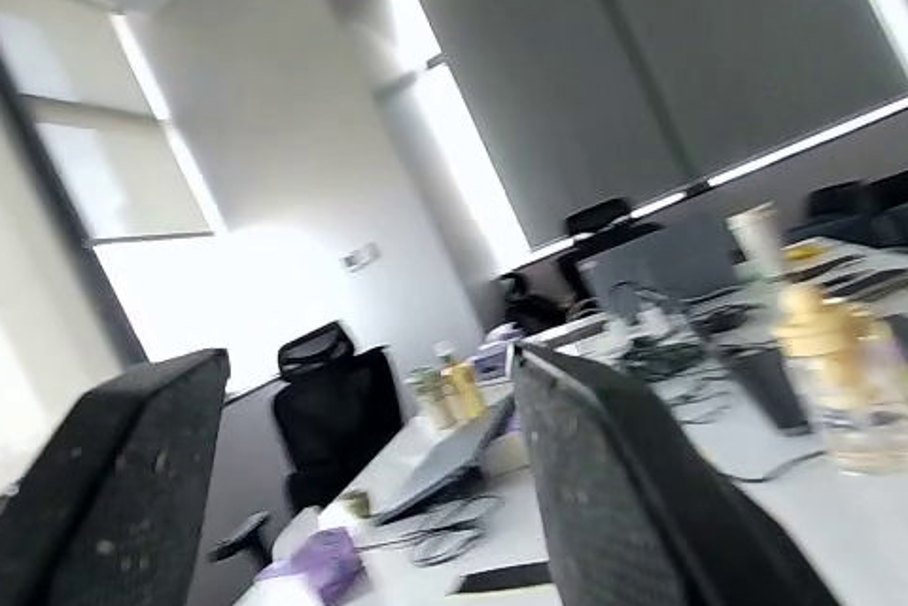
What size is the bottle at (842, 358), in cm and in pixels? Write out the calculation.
Actual size ≈ 18.8 cm
Edges: (805, 284), (898, 468)
Apparent size = √((898 - 805)² + (468 - 284)²) = 206 px
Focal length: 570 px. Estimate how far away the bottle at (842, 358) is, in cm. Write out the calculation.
Distance = focal length · actual size / apparent size = 570 · 18.8 / 206 = 52.0 cm
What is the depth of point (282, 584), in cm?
75.8
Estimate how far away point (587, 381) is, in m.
0.08
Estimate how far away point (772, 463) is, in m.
0.63
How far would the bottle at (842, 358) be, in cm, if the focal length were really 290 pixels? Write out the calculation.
Distance = focal length · actual size / apparent size = 290 · 18.8 / 206 = 26.5 cm
